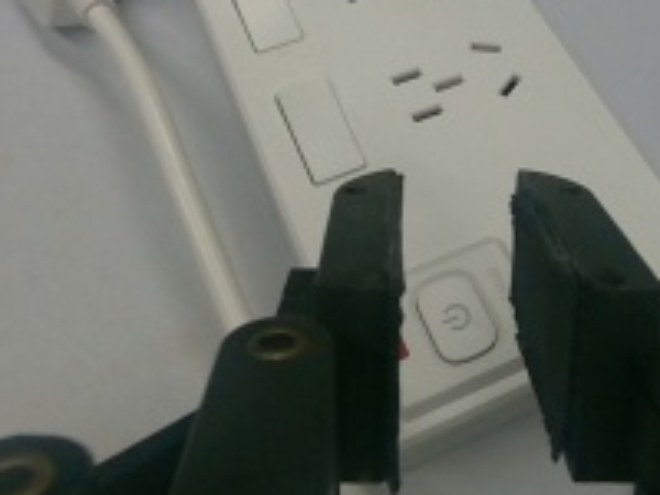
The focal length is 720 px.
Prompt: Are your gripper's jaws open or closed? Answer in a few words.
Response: Open

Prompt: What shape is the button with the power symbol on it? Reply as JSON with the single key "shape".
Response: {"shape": "rounded rectangle"}

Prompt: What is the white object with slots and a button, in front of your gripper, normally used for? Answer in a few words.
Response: Supplying power to plugged-in devices

Prompt: In this picture, how far from the camera is the power button @ <453, 321>? Tell me briefly.
Response: Roughly 14.9 cm.

